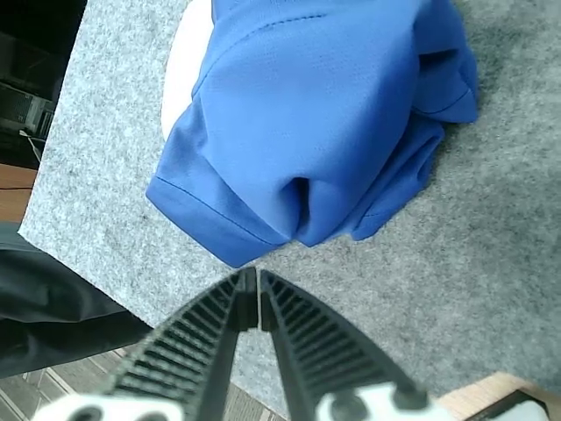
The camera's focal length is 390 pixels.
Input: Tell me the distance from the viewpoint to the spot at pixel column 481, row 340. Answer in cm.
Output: 20.8
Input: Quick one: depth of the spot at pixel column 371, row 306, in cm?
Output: 23.8
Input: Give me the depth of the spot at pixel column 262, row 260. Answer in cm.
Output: 27.4
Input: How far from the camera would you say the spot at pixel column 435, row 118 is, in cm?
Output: 19.8
